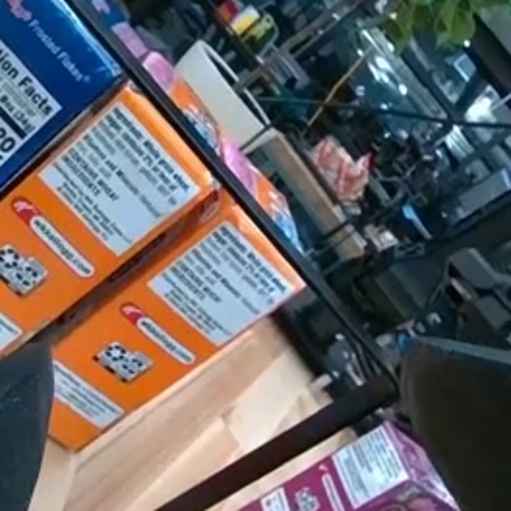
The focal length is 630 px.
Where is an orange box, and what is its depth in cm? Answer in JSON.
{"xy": [117, 186], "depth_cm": 18.3}
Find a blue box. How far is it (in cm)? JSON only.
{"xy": [14, 72], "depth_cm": 16.9}
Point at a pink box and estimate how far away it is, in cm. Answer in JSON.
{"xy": [370, 494], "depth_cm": 36.8}
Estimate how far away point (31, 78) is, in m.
0.17
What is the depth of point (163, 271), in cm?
19.8
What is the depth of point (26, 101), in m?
0.17
